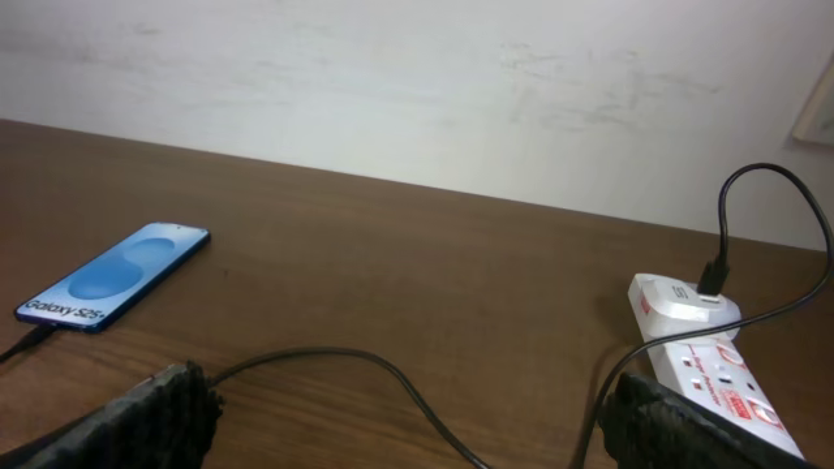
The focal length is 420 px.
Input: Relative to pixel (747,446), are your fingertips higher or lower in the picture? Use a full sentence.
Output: The fingertips are higher in the picture.
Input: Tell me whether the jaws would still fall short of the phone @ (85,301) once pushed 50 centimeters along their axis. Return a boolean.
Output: false
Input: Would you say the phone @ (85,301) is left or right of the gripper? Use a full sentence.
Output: Measured against the claw, the phone @ (85,301) lies left.
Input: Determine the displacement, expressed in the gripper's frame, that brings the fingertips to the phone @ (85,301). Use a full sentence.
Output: The hand-frame displacement from the fingertips to the phone @ (85,301) is 27.1 centimeters to the left, 12.3 centimeters down and 21.6 centimeters forward.
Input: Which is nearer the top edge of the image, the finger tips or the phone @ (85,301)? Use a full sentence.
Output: The phone @ (85,301) is nearer the top of the image than the finger tips.
